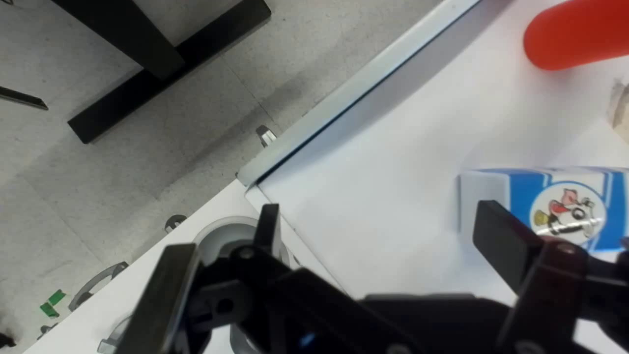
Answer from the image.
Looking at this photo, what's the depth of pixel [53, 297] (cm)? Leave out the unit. 96.6
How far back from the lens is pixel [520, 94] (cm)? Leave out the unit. 21.5
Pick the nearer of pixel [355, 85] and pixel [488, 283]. pixel [355, 85]
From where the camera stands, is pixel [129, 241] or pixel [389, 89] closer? pixel [389, 89]
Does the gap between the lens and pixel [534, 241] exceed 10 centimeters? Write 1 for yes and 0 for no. 1
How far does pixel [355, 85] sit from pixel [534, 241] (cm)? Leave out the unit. 9.2
